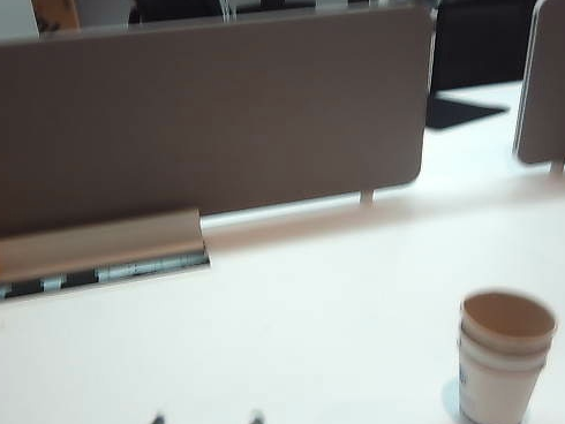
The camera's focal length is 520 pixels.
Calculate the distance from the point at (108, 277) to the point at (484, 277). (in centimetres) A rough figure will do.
Roughly 54 centimetres.

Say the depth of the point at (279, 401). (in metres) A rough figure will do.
Roughly 0.54 metres.

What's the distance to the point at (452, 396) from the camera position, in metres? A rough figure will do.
Roughly 0.53 metres.

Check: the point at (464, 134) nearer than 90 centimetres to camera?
No.

